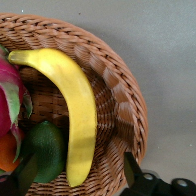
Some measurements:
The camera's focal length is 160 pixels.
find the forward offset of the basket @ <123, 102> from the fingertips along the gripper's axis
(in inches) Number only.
1.3

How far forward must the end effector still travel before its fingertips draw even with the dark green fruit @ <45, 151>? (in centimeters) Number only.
3.4

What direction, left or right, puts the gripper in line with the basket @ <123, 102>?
right

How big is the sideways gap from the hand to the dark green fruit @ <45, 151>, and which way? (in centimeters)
left by 4.6

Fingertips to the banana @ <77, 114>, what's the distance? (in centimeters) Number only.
4.9

